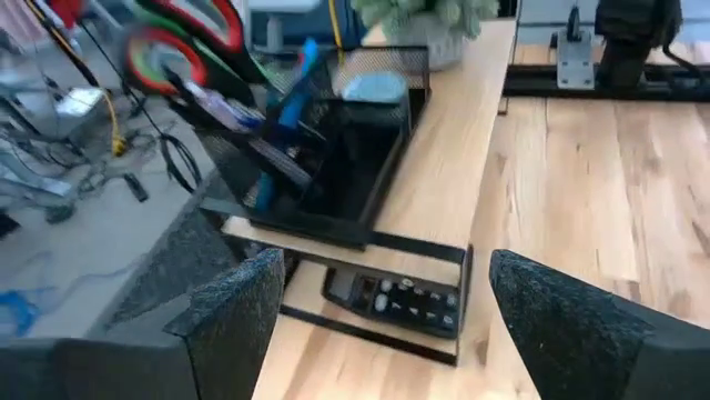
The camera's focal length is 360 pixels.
fingers to the round blue-grey disc at (372, 86) forward along the gripper's pointing direction	257mm
the black calculator at (395, 300) sideways distance from gripper	right 27mm
jaw tips to the black calculator at (395, 300) forward along the gripper's pointing direction	210mm
the black calculator at (395, 300) vertical alignment error from the gripper axis, hand camera	down 159mm
